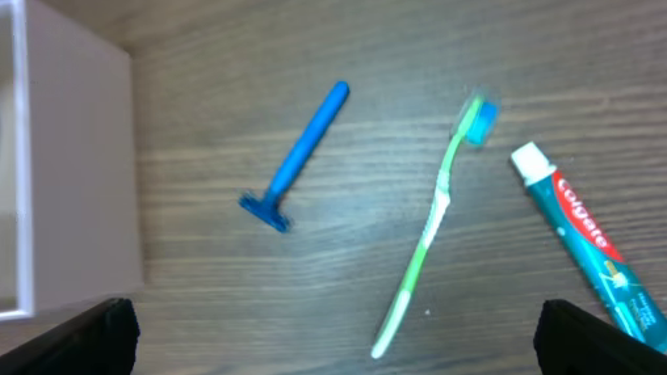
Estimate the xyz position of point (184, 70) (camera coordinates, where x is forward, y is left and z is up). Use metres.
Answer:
(0.332, 0.118, 0.093)

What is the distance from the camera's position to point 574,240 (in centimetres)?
26.0

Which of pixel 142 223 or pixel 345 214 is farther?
pixel 142 223

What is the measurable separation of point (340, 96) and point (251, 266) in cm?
13.8

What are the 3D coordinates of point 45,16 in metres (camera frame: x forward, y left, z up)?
(0.256, 0.179, 0.106)

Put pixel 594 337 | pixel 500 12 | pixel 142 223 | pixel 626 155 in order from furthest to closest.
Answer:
pixel 142 223 → pixel 500 12 → pixel 626 155 → pixel 594 337

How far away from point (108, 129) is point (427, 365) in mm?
274

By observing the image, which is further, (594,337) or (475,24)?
(475,24)

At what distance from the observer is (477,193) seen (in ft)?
0.945

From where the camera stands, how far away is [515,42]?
11.52 inches

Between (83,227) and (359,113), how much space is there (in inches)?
7.71

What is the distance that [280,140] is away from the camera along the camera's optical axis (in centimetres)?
31.4

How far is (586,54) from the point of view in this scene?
28.4 centimetres

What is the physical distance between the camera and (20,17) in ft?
0.788

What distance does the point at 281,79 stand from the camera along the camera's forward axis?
12.52 inches

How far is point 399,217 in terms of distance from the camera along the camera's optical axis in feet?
0.968

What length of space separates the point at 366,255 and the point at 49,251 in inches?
7.55

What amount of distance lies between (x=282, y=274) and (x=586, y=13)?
0.277m

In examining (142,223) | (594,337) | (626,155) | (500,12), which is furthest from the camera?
(142,223)

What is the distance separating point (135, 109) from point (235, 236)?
0.133m

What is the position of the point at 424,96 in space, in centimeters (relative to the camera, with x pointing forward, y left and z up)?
(29.9, -6.5, 6.5)

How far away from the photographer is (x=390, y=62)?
306 millimetres
